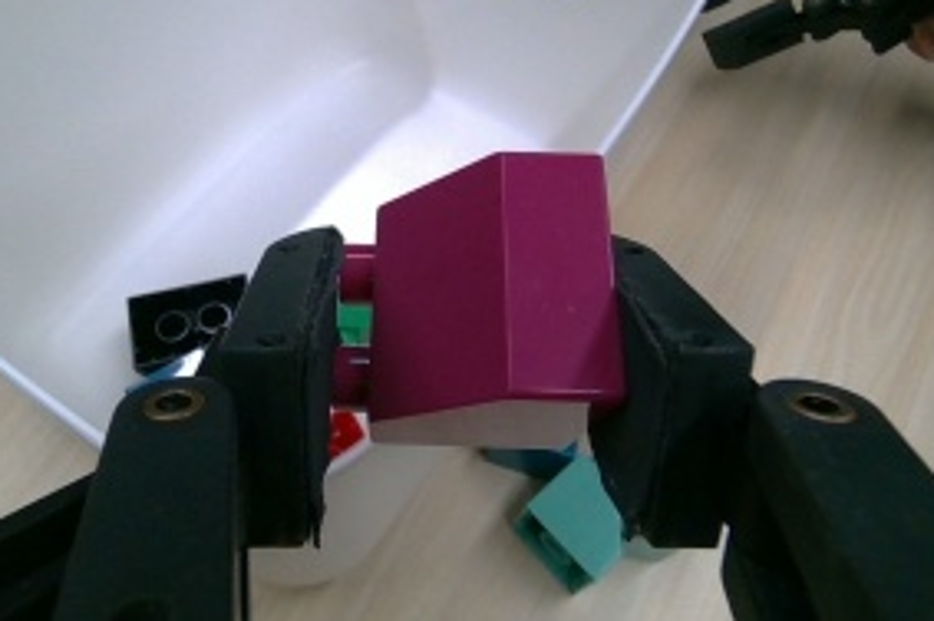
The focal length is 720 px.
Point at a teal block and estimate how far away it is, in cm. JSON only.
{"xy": [569, 526], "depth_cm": 23.8}
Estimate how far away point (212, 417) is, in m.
0.07
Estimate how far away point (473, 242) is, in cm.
9.4
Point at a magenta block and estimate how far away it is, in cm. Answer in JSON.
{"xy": [496, 322], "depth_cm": 8.7}
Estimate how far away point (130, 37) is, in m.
0.27
